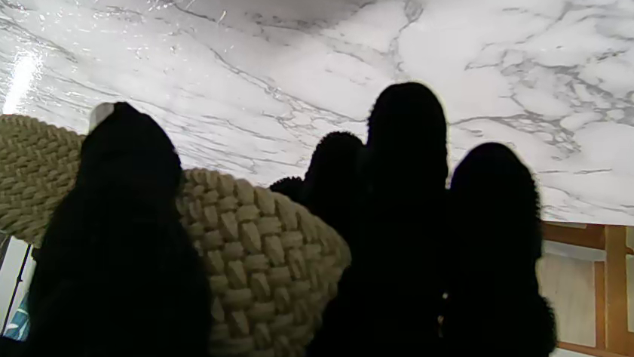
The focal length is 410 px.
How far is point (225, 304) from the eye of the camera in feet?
0.261

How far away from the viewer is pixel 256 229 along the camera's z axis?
86 mm

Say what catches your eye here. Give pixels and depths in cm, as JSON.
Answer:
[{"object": "belt roll", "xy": [264, 264], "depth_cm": 8.3}]

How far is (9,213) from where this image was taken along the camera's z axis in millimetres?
106

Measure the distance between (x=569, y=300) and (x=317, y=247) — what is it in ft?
1.580

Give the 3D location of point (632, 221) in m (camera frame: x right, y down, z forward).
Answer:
(0.270, 0.037, 0.367)

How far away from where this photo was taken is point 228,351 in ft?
0.255

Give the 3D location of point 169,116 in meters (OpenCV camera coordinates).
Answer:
(-0.139, -0.057, 0.381)

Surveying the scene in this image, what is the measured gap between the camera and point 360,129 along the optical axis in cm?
30.8

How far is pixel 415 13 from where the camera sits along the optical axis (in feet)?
0.574

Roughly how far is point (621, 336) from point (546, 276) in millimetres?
87

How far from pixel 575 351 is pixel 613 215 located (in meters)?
0.169

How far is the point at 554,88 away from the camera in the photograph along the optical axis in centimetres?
20.4

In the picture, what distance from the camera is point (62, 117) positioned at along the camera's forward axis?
1.560ft

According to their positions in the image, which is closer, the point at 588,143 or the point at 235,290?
the point at 235,290

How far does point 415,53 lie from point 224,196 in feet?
0.474

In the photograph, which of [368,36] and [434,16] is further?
[368,36]

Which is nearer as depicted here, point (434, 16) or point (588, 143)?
point (434, 16)
